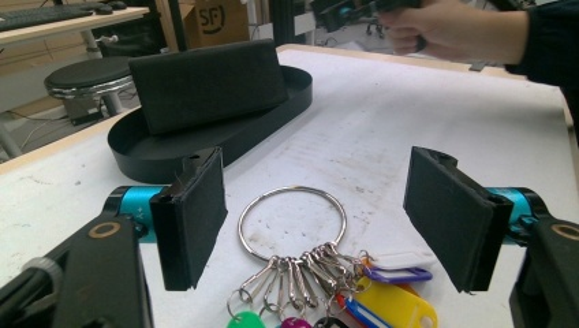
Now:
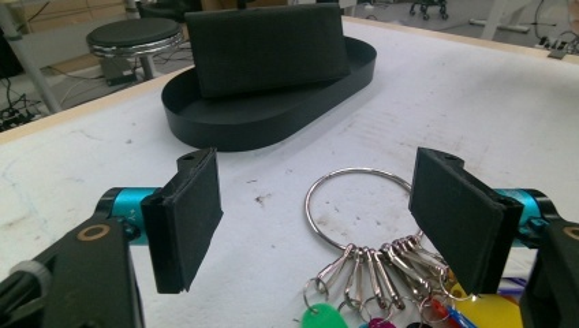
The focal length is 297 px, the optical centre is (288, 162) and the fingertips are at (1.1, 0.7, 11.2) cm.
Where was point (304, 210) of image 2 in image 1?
[237, 230]
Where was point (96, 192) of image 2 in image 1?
[42, 234]
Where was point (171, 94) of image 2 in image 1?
[117, 136]
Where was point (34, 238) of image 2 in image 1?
out of view
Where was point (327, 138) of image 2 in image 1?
[264, 162]
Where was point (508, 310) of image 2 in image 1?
[399, 296]
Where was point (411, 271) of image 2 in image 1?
[324, 273]
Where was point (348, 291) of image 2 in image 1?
[267, 297]
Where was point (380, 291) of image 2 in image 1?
[295, 294]
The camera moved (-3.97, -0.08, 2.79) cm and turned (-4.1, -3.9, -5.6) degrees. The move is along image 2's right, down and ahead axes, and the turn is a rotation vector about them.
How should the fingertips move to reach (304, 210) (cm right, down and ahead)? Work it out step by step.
Same point in image 1: (237, 230)
Lens distortion: small
Corrected for the turn = (237, 230) rotated by (4.1, 3.9, 5.6) degrees = (253, 203)
Disparity in x = 253 − 304 = -51 px
Pixels from centre = 253 − 288 = -35 px
Depth = (focal length × move right − pixels from centre × move ahead) / disparity = (297 × (-3.97) − (-35) × 2.79) / (-51) = (-1179.09 − (-97.65)) / (-51) = -1081.44 / (-51) = 21.2 cm
Right of the camera = (x − centre x) × depth / focal length = (304 − 288) × 21.2 / 297 = 1.1 cm
Down from the camera = (y − centre y) × depth / focal length = (210 − 162) × 21.2 / 297 = 3.4 cm
Offset = (right, down, depth) − fingertips = (1.1, 3.4, 21.2) − (1.1, 0.7, 11.2) = (0.0, 2.7, 10.0) cm
Would closing now pinch that exact spot? no
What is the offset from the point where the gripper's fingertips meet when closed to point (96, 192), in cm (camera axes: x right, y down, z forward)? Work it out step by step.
Same point in image 1: (42, 234)
Lens distortion: small
Corrected for the turn = (42, 234) rotated by (4.1, 3.9, 5.6) degrees = (72, 187)
Disparity in x = 72 − 96 = -24 px
Pixels from centre = 72 − 288 = -216 px
Depth = (focal length × move right − pixels from centre × move ahead) / disparity = (297 × (-3.97) − (-216) × 2.79) / (-24) = (-1179.09 − (-602.64)) / (-24) = -576.45 / (-24) = 24.0 cm
Right of the camera ≈ -15.7 cm
Down from the camera ≈ 2.4 cm
Offset = (right, down, depth) − fingertips = (-15.7, 2.4, 24.0) − (1.1, 0.7, 11.2) = (-16.8, 1.7, 12.8) cm
Would closing now pinch that exact spot? no
